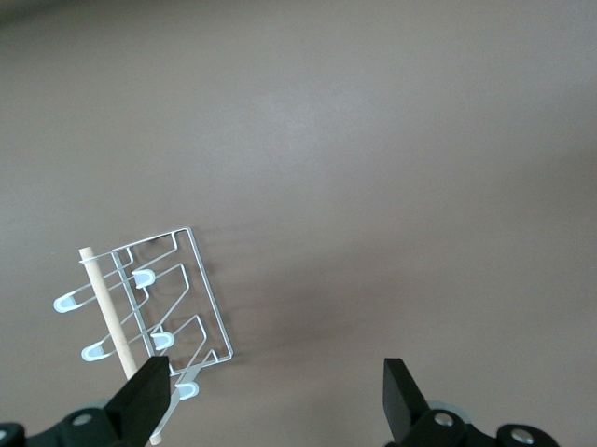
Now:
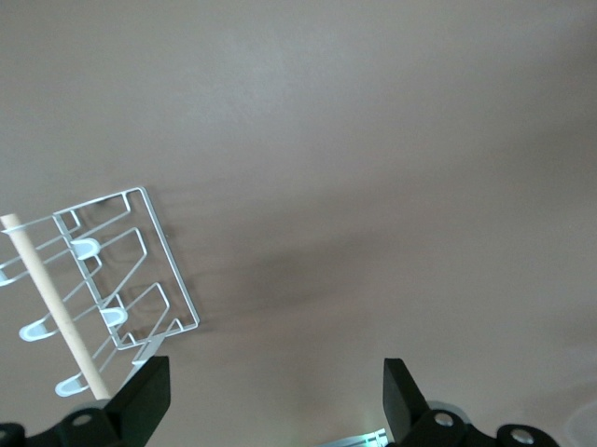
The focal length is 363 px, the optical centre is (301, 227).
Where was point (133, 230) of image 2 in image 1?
[179, 266]
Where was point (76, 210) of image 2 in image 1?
[130, 248]
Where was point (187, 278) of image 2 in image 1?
[224, 312]
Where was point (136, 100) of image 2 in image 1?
[188, 153]
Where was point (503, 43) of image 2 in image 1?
[511, 100]
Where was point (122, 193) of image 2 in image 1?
[171, 232]
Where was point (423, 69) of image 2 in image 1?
[439, 123]
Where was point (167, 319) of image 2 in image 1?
[204, 351]
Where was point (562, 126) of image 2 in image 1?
[574, 172]
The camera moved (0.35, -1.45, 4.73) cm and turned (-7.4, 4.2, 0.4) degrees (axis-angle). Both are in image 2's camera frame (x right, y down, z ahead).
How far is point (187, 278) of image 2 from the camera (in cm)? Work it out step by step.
Match in image 1: (224, 312)
Lens distortion: small
Without the rotation = (224, 312) rotated by (7.4, -4.2, -0.4) degrees = (198, 265)
Shift in y = 265 - 278 = -13 px
Pixels from centre = 265 - 227 = 38 px
Depth = (focal length * move down - pixels from centre * move ahead) / shift = (363 * (-1.45) - 38 * 4.73) / (-13) = (-526.35 - 179.74) / (-13) = -706.09 / (-13) = 54.3 cm
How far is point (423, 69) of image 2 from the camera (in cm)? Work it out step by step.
Match in image 1: (439, 123)
Lens distortion: small
Without the rotation = (439, 123) rotated by (7.4, -4.2, -0.4) degrees = (414, 72)
Shift in x = 414 - 423 = -9 px, too small to triangulate
Depth by eye: about 47.1 cm
